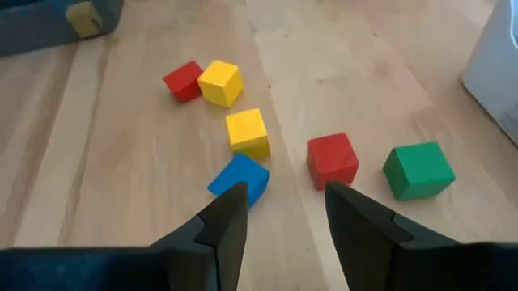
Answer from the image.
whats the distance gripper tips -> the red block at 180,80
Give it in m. 0.198 m
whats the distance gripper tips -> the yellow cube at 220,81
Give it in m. 0.161 m
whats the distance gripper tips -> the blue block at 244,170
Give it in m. 0.091 m
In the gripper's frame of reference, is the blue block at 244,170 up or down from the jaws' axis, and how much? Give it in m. 0.030 m down
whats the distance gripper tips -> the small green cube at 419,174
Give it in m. 0.112 m
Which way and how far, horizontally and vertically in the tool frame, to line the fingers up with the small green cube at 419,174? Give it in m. 0.094 m right, then 0.021 m down
